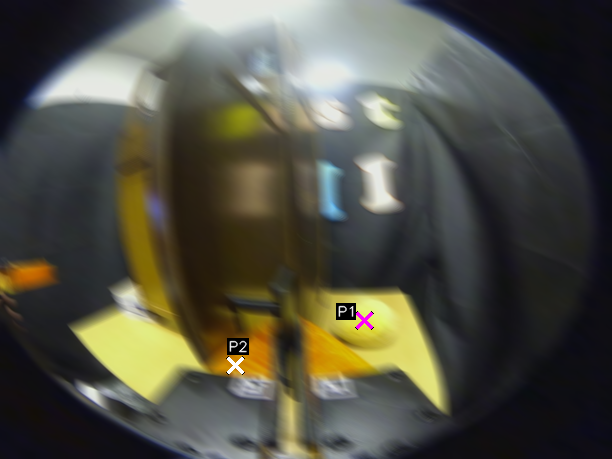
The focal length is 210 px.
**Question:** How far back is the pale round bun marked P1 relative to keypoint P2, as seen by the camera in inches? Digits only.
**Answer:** 15.4

